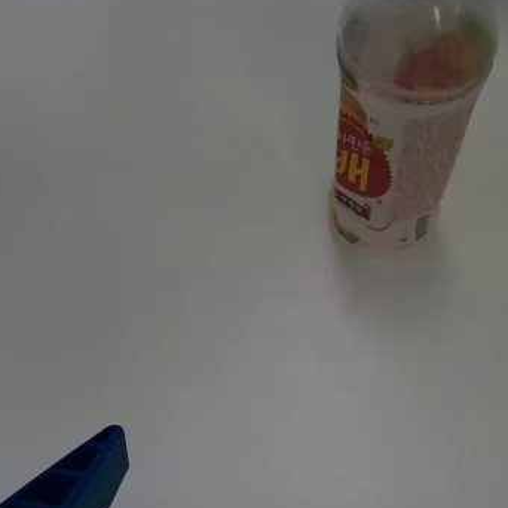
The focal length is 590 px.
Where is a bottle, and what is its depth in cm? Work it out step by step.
Position in the image: (407, 121)
Edge pixels: (338, 50), (494, 58)
Size in pixels = √((494 - 338)² + (58 - 50)²) = 156 px
True size ≈ 6.4 cm
Depth = focal length · true size / size in pixels = 590 · 6.4 / 156 = 24.2 cm
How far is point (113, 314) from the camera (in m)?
0.325
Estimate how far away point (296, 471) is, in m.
0.295
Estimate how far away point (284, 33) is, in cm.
44.1
